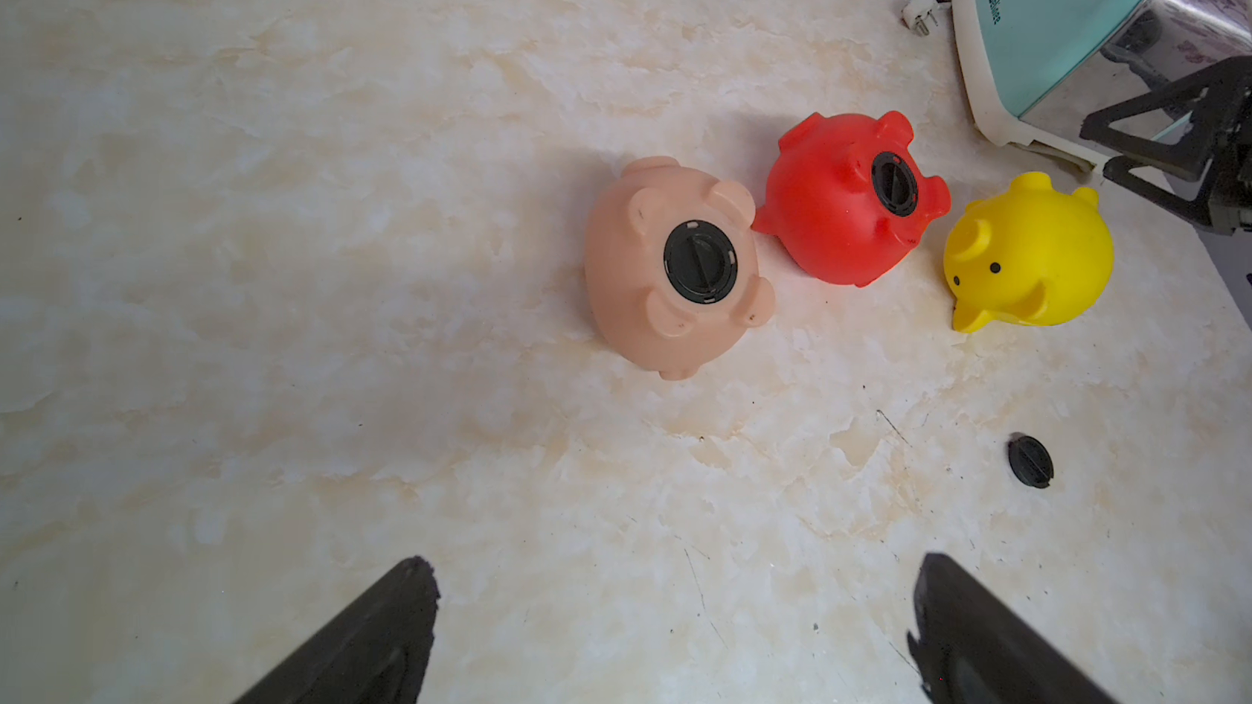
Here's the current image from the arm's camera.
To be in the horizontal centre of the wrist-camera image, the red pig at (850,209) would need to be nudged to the left.
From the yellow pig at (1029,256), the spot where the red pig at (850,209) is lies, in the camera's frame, 0.14 metres left, 0.03 metres up and 0.04 metres back.
